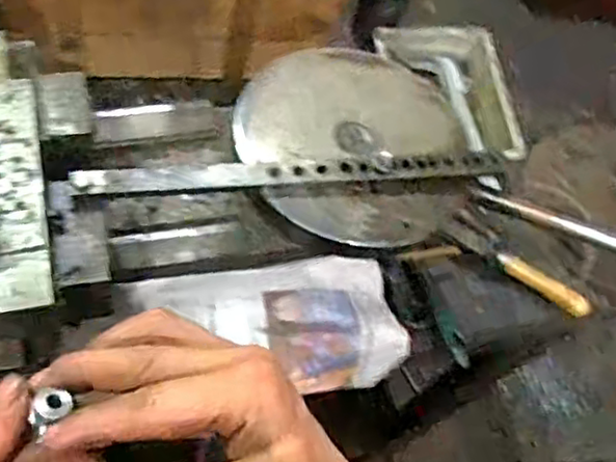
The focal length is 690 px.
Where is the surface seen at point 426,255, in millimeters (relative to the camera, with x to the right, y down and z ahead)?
(106, 23, 691)

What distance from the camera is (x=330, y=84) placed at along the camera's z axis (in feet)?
1.935

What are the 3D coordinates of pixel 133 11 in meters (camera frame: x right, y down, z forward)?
(-0.172, -0.216, 0.655)

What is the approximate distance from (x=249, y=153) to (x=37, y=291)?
0.211m

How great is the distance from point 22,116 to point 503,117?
509mm

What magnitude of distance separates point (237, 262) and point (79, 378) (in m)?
0.288

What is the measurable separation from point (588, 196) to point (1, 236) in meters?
1.756

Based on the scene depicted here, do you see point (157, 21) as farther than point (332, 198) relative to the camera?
Yes

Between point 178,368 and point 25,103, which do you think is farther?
point 25,103

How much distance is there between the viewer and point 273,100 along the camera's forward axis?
22.48 inches

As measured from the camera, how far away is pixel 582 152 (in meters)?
1.918

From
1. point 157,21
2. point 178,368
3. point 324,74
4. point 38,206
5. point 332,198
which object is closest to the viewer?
point 178,368

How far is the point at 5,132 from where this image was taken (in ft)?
1.443

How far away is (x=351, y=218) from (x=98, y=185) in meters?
0.191

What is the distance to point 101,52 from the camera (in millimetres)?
677

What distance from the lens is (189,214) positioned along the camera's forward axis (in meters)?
0.553

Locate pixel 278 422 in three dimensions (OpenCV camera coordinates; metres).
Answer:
(-0.012, 0.068, 0.255)

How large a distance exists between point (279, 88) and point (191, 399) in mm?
376

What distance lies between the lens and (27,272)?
394 millimetres

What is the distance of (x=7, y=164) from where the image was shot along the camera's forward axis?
431mm

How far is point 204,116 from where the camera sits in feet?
1.866

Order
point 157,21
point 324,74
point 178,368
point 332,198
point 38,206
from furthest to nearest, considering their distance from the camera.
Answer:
1. point 157,21
2. point 324,74
3. point 332,198
4. point 38,206
5. point 178,368

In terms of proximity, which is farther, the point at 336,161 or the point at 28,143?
the point at 336,161
